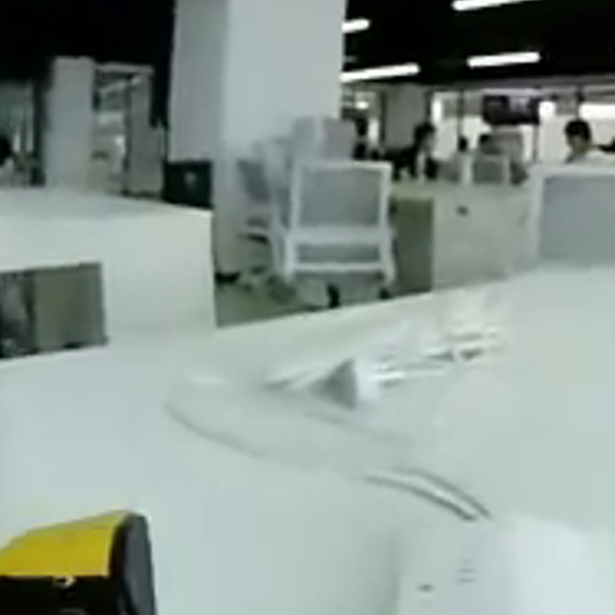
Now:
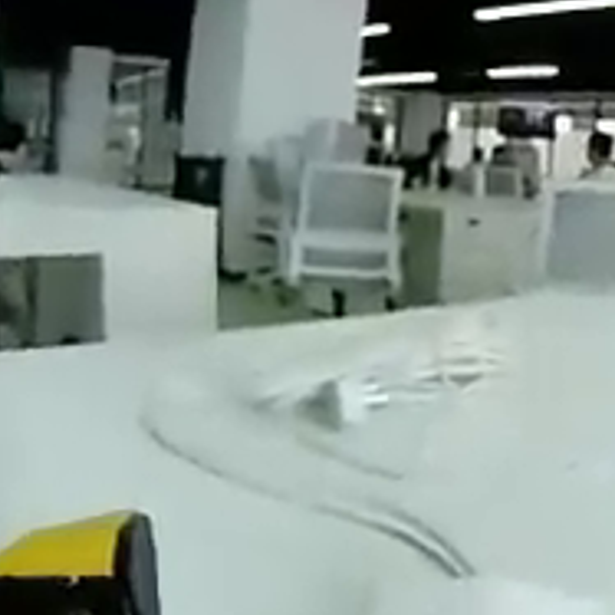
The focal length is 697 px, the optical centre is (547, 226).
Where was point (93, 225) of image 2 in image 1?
[88, 234]
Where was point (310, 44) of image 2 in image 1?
[292, 43]
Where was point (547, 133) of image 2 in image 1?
[531, 119]
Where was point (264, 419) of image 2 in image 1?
[284, 400]
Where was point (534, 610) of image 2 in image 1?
[555, 544]
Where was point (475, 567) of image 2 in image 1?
[496, 514]
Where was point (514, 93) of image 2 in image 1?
[497, 81]
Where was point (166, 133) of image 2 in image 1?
[152, 139]
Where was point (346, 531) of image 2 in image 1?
[373, 493]
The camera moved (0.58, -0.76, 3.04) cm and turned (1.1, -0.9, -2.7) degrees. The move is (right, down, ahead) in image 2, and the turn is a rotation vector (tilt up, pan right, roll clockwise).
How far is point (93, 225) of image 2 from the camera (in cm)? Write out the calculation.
Match in image 1: (88, 234)
Lens distortion: too large to triangulate
Depth by eye ≈ 173.2 cm
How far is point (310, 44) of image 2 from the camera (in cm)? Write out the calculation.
Match in image 1: (292, 43)
Lens distortion: too large to triangulate
Depth by eye ≈ 463.1 cm
